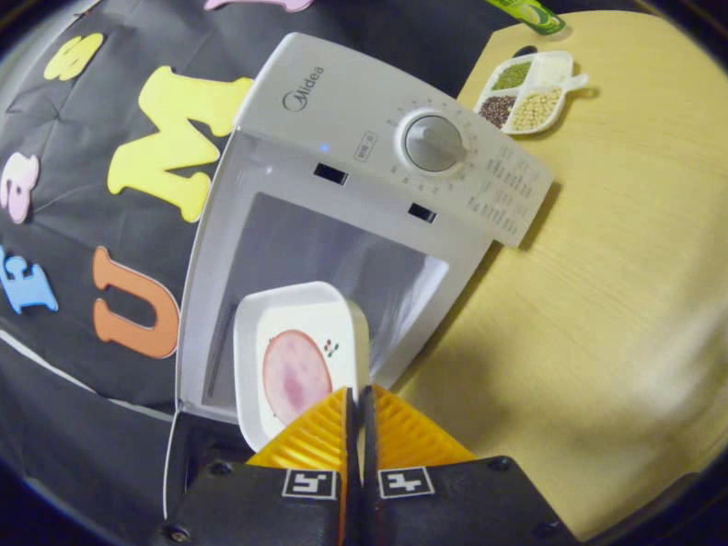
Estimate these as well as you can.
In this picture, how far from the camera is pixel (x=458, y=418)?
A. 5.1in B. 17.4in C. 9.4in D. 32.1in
C
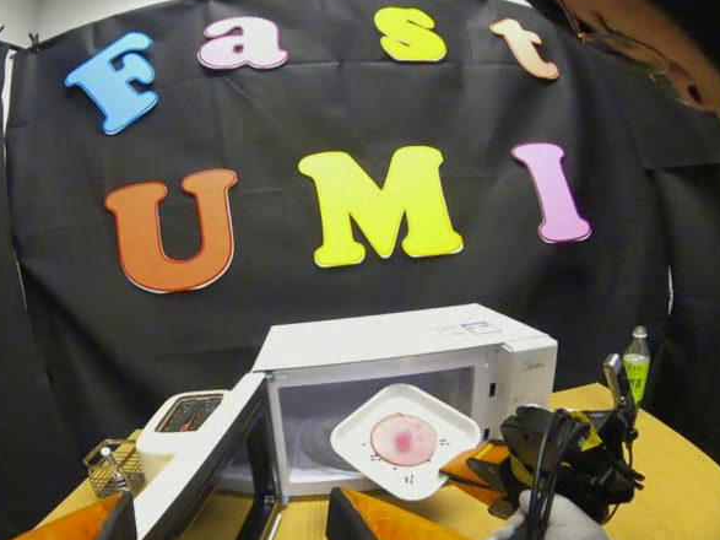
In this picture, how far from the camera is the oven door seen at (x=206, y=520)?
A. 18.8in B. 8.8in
B
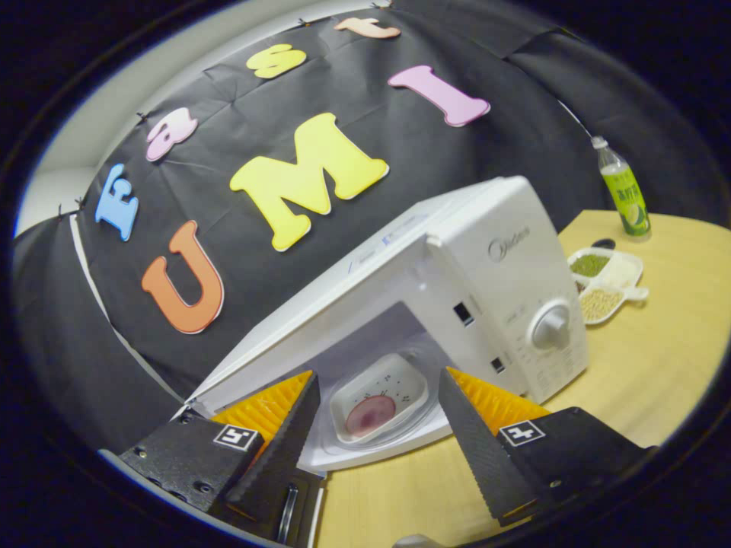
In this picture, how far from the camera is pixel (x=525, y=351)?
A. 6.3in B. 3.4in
A
